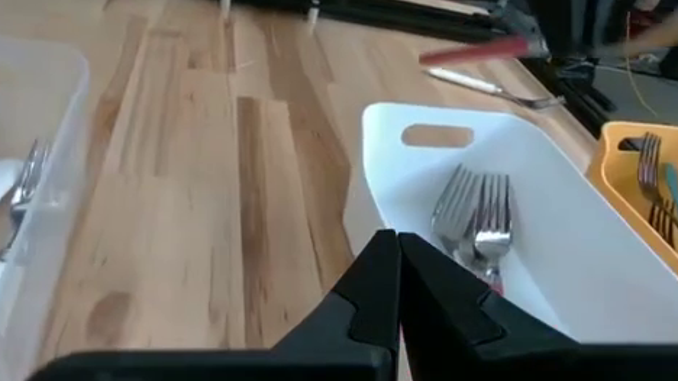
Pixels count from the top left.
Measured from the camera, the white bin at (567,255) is 30cm away.
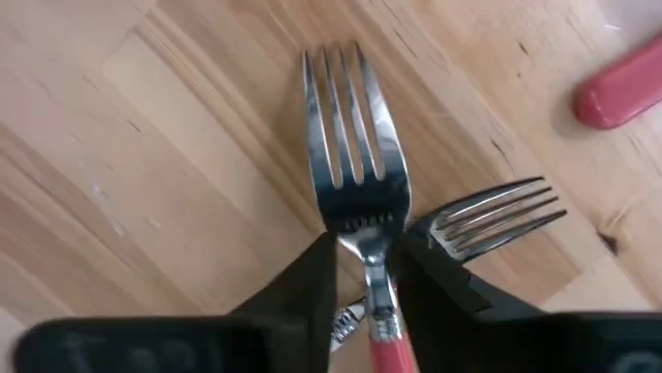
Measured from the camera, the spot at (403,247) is 9cm away.
